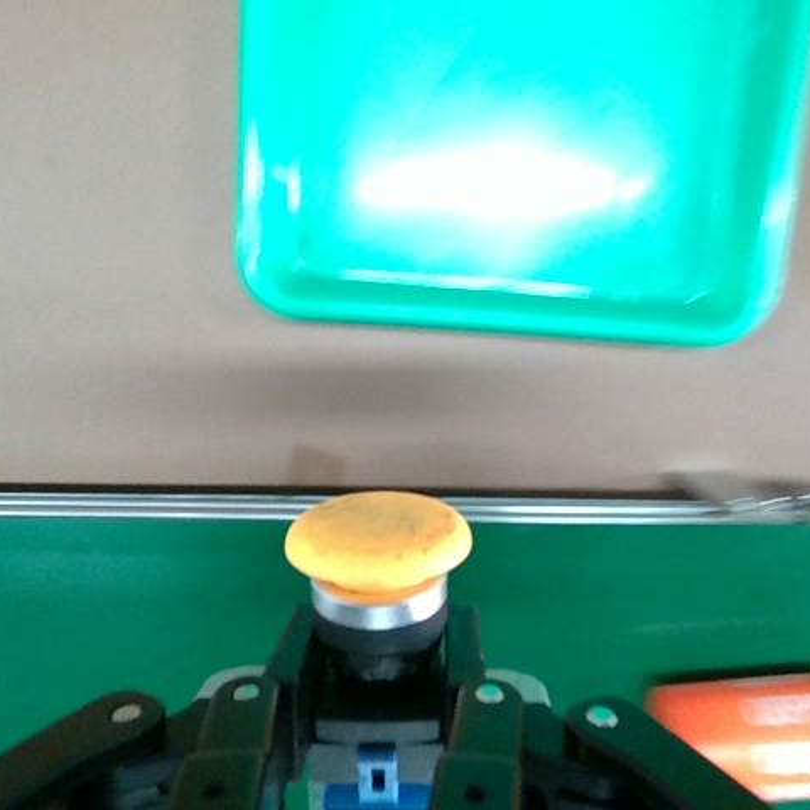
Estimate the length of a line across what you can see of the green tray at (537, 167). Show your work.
Actual size ≈ 25.4 cm
Edges: (240, 172), (797, 172)
Size in pixels = 797 − 240 = 557 px
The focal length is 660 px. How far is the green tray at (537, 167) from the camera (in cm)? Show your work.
Depth = focal length × actual size ÷ size in pixels = 660 × 25.4 ÷ 557 = 30.1 cm
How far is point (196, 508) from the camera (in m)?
0.283
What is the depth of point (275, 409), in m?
0.341
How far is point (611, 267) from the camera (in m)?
0.325
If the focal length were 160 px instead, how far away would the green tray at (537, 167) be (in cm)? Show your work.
Depth = focal length × actual size ÷ size in pixels = 160 × 25.4 ÷ 557 = 7.3 cm
